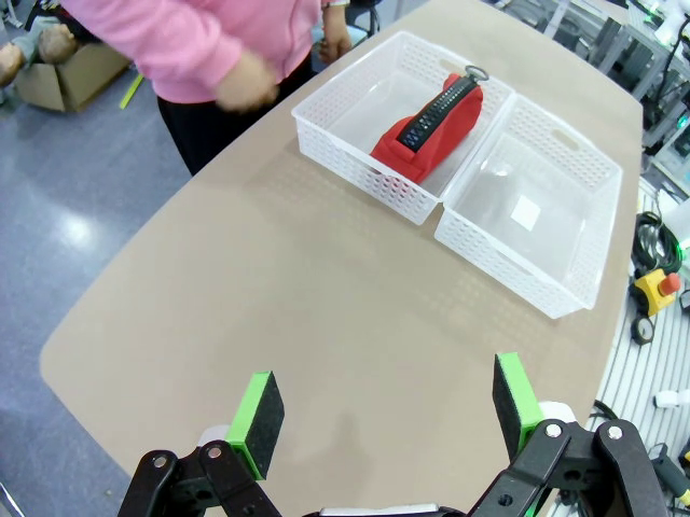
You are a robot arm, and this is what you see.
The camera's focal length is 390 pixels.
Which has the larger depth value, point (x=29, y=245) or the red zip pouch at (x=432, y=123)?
point (x=29, y=245)

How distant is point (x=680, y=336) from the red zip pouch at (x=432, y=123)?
0.746 m

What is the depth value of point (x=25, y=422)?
1.033 m

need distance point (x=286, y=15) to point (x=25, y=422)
1.588 m

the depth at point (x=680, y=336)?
0.630 m

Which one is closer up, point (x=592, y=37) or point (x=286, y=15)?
point (x=286, y=15)

